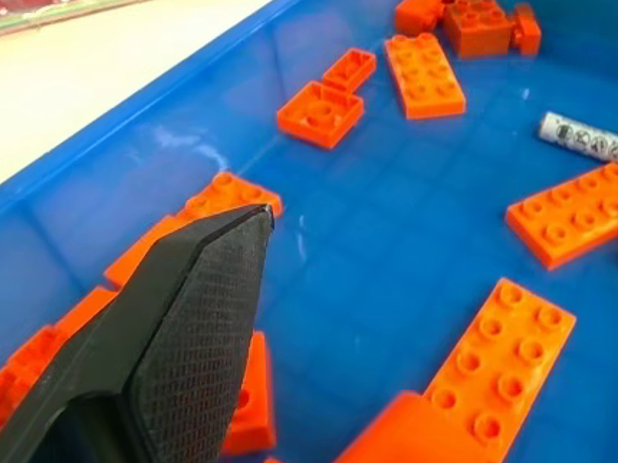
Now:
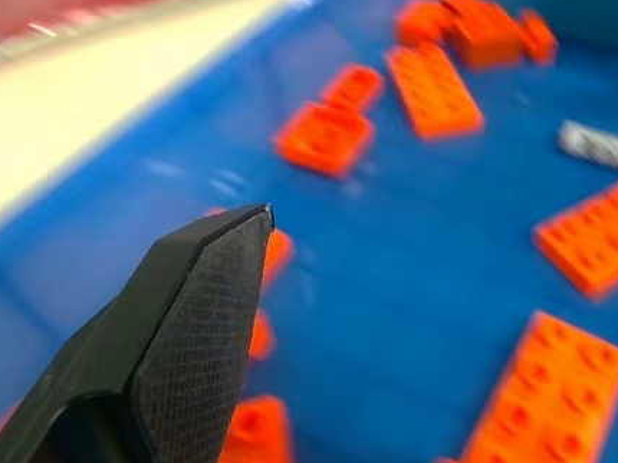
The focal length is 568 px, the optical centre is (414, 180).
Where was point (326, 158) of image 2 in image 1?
[322, 133]
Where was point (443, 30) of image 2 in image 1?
[438, 20]
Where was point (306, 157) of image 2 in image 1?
[304, 131]
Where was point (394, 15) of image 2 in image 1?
[394, 3]
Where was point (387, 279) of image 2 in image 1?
[369, 242]
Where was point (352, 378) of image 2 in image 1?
[332, 325]
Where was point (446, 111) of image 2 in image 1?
[434, 95]
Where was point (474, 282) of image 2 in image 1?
[447, 250]
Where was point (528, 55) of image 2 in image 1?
[515, 47]
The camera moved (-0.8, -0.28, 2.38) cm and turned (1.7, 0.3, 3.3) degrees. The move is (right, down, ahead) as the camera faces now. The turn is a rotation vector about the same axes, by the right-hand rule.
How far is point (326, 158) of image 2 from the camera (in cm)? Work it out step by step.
In image 1: (322, 133)
Lens distortion: small
Without the rotation = (322, 133) rotated by (-1.7, -0.3, -3.3) degrees = (317, 155)
Disparity in x = 317 - 326 = -9 px, too small to triangulate
Depth by eye ≈ 23.6 cm
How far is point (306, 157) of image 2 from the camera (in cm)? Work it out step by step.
In image 1: (304, 131)
Lens distortion: small
Without the rotation = (304, 131) rotated by (-1.7, -0.3, -3.3) degrees = (299, 154)
Disparity in x = 299 - 306 = -7 px, too small to triangulate
Depth by eye ≈ 24.0 cm
